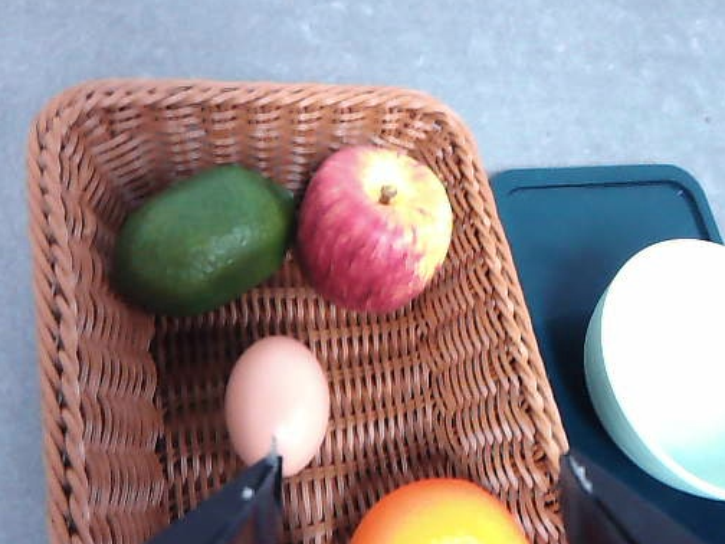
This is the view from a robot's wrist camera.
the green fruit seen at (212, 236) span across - 5 centimeters
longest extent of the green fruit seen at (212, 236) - 8 centimeters
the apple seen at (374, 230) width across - 7 centimeters
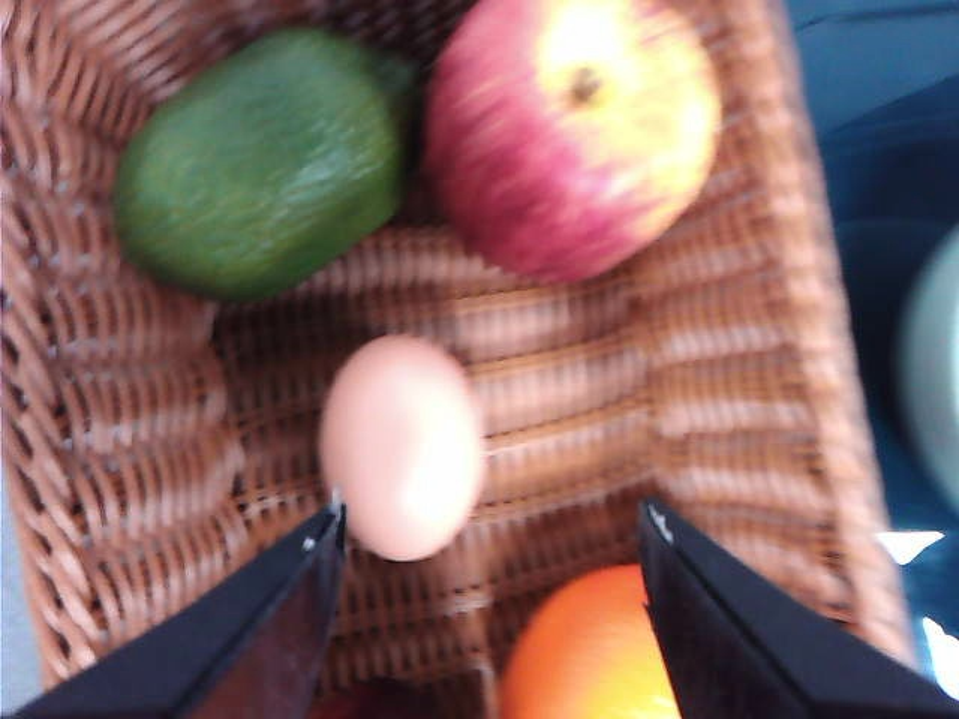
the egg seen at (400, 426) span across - 4 centimeters
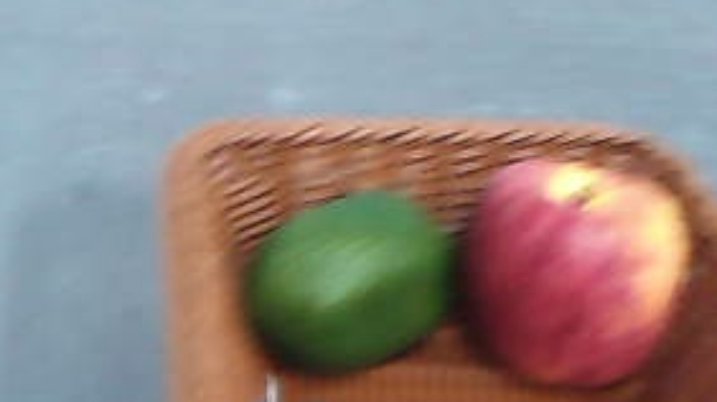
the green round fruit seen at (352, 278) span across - 7 centimeters
